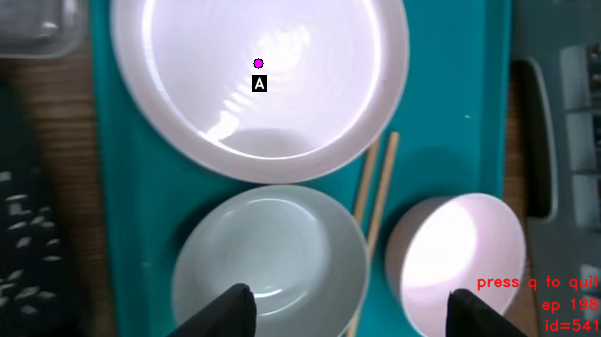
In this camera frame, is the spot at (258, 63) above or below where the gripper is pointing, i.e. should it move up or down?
Up.
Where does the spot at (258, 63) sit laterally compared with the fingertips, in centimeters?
Left 6.2 centimetres.
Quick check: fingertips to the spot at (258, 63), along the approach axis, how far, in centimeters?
Approx. 18.8 centimetres.
